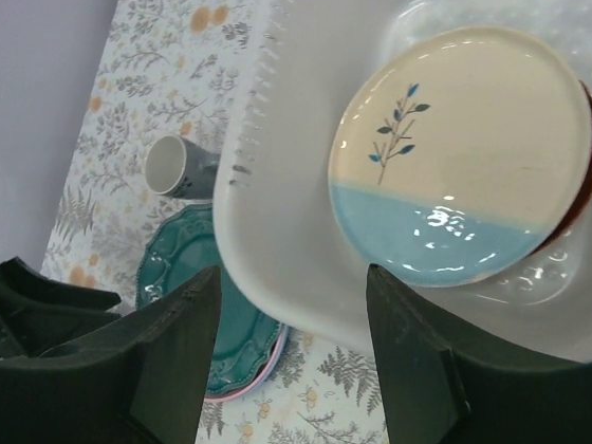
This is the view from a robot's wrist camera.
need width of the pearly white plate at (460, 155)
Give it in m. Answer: I'd put it at 0.200m.
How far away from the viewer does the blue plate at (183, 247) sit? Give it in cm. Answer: Approximately 48.9cm.
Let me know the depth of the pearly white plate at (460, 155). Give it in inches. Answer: The depth is 12.4in.
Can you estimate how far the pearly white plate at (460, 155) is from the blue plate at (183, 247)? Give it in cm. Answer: Around 32.1cm.
